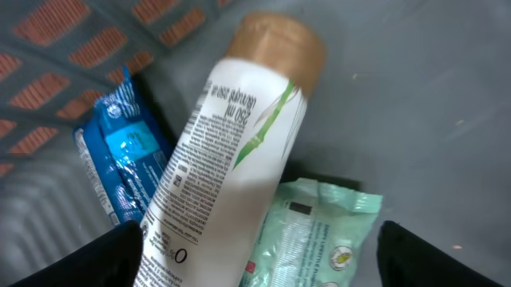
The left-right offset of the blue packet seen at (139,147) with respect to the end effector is 62 mm left.
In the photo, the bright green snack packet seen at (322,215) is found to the right of the gripper.
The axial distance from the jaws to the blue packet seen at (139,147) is 52 mm.
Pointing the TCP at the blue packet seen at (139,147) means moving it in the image up.
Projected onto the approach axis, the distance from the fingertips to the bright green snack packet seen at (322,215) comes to 32 mm.
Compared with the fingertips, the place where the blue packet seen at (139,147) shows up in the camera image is higher.
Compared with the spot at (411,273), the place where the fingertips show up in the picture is higher.
